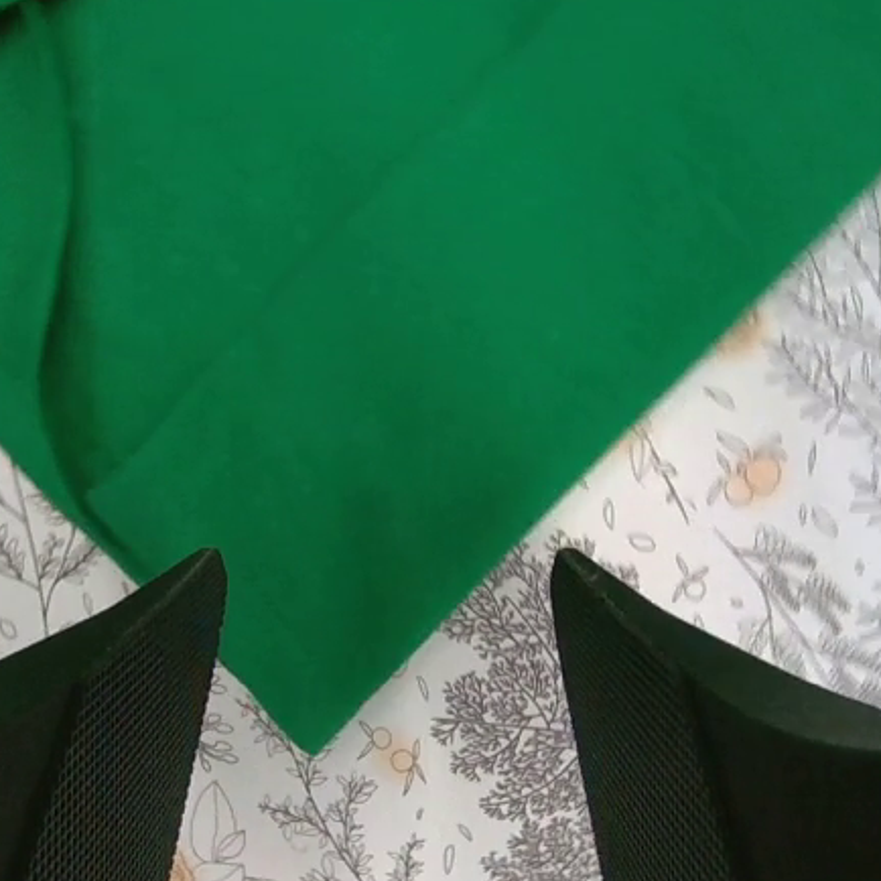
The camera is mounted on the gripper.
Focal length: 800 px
To bring the tool in line with the green cloth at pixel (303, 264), nudge it left.
The green cloth lies at roughly 0.218 m from the camera.
